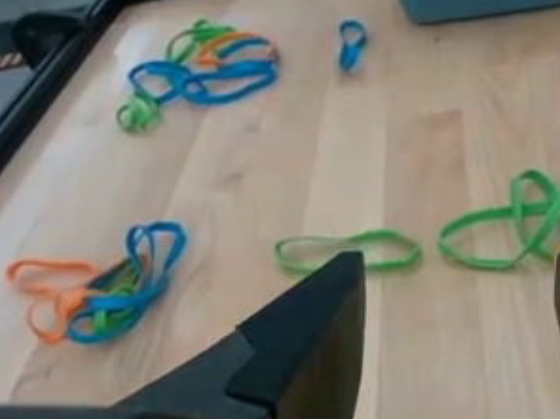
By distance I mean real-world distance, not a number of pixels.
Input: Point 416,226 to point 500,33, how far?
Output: Roughly 194 millimetres in a straight line.
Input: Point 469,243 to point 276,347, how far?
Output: Roughly 248 millimetres in a straight line.
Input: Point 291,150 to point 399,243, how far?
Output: Roughly 120 millimetres in a straight line.
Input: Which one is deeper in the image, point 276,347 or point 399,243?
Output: point 399,243
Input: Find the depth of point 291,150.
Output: I'd say 408 millimetres.
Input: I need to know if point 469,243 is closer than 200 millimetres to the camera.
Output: No.
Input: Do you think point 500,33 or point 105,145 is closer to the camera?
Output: Point 500,33, I think.
